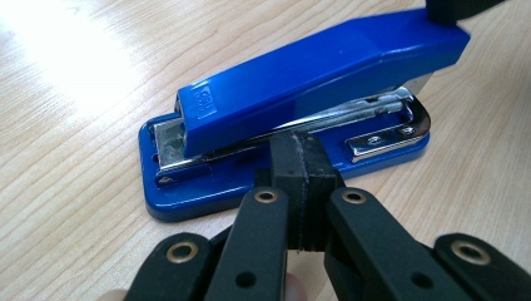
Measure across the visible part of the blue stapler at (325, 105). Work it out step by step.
True span ≈ 12.8 cm
Edges: (142, 159), (428, 76)
Span in pixels = √((428 - 142)² + (159 - 76)²) = 298 px
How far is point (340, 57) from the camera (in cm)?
9.4
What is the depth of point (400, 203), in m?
0.12
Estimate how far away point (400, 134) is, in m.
0.12
